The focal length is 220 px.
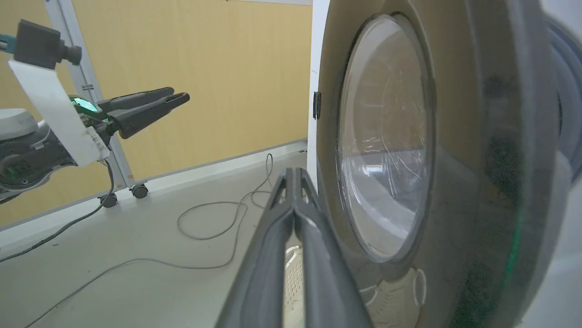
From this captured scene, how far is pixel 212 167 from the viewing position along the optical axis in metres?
1.132

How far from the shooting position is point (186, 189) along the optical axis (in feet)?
3.411

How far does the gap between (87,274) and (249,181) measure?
654 mm

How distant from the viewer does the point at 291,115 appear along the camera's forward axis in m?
1.257

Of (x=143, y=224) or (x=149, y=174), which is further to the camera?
(x=149, y=174)

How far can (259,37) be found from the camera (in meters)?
1.000

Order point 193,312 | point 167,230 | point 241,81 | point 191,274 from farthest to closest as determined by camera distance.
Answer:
point 241,81
point 167,230
point 191,274
point 193,312

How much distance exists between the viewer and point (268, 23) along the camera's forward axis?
0.994 metres

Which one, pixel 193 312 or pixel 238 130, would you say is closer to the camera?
pixel 193 312

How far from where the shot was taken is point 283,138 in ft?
4.237

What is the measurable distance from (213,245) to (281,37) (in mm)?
946

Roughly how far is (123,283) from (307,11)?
130.6 centimetres

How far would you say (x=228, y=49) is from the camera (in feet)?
3.134

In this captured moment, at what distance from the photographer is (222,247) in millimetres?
737

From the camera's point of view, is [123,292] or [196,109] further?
[196,109]

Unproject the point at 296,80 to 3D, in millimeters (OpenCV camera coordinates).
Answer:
(39, -436, 1191)

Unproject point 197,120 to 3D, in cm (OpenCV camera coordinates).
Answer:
(-41.3, -19.0, 100.5)

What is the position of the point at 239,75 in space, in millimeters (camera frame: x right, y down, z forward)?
(-228, -397, 1026)

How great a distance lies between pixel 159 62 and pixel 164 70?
4.0 centimetres

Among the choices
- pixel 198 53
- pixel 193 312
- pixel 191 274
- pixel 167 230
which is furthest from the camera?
pixel 198 53

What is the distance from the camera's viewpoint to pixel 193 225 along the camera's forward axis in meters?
0.830

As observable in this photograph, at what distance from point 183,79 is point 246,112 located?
1.025ft

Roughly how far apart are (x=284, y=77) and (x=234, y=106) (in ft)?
0.983
